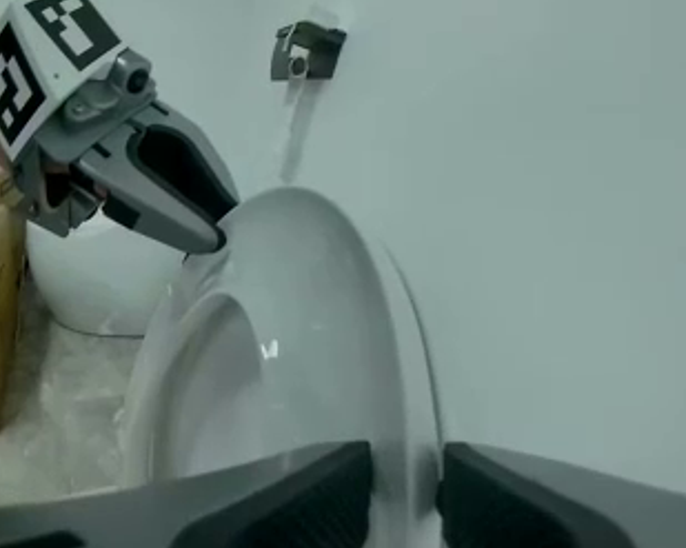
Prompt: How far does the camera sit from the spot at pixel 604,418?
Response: Approximately 26.6 centimeters

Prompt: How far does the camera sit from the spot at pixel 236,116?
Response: Approximately 133.0 centimeters

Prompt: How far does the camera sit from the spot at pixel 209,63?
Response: Approximately 146.9 centimeters

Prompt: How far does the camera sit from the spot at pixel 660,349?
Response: Approximately 22.7 centimeters

